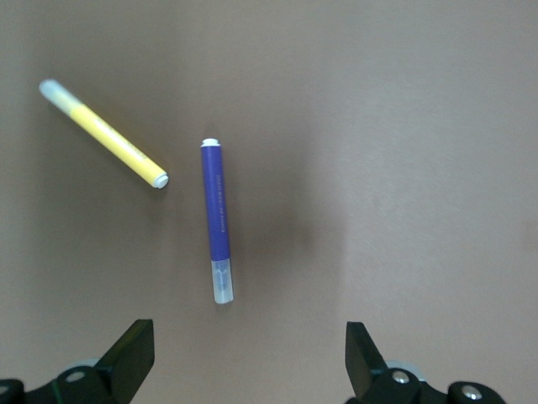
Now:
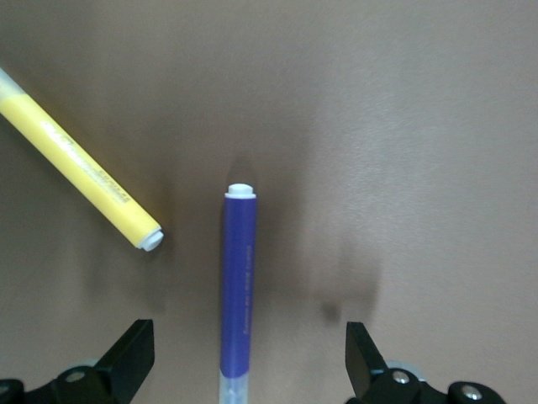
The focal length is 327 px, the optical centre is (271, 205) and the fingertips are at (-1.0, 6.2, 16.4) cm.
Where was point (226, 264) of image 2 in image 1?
[206, 188]
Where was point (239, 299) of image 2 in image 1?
[216, 209]
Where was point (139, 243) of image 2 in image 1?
[153, 184]
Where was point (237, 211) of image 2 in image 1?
[208, 153]
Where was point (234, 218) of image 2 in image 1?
[207, 158]
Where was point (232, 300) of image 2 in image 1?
[212, 210]
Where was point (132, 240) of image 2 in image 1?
[149, 182]
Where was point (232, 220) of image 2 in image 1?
[206, 160]
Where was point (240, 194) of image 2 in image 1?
[210, 143]
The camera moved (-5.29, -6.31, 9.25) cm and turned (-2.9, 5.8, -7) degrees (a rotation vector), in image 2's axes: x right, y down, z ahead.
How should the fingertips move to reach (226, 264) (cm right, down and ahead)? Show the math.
Same point in image 1: (206, 188)
Lens distortion: small
Without the rotation = (206, 188) rotated by (2.9, -5.8, 7) degrees = (174, 161)
Disparity in y = 161 − 264 = -103 px
Pixels from centre = 161 − 205 = -44 px
Depth = (focal length × move down − pixels from centre × move ahead) ÷ disparity = (327 × (-6.31) − (-44) × 9.25) ÷ (-103) = (-2063.37 − (-407)) ÷ (-103) = -1656.37 ÷ (-103) = 16.1 cm
Right of the camera = (x − centre x) × depth ÷ focal length = (226 − 271) × 16.1 ÷ 327 = -2.2 cm
Down from the camera = (y − centre y) × depth ÷ focal length = (264 − 205) × 16.1 ÷ 327 = 2.9 cm
Offset = (right, down, depth) − fingertips = (-2.2, 2.9, 16.1) − (-1.0, 6.2, 16.4) = (-1.2, -3.3, -0.3) cm
Is that point where the fingertips would close? no
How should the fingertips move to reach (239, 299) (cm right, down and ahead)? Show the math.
Same point in image 1: (216, 209)
Lens distortion: small
Without the rotation = (216, 209) rotated by (2.9, -5.8, 7) degrees = (182, 183)
Disparity in y = 183 − 299 = -116 px
Pixels from centre = 183 − 205 = -22 px
Depth = (focal length × move down − pixels from centre × move ahead) ÷ disparity = (327 × (-6.31) − (-22) × 9.25) ÷ (-116) = (-2063.37 − (-203.5)) ÷ (-116) = -1859.87 ÷ (-116) = 16.0 cm
Right of the camera = (x − centre x) × depth ÷ focal length = (239 − 271) × 16.0 ÷ 327 = -1.6 cm
Down from the camera = (y − centre y) × depth ÷ focal length = (299 − 205) × 16.0 ÷ 327 = 4.6 cm
Offset = (right, down, depth) − fingertips = (-1.6, 4.6, 16.0) − (-1.0, 6.2, 16.4) = (-0.6, -1.6, -0.4) cm
Is that point where the fingertips would close? maybe
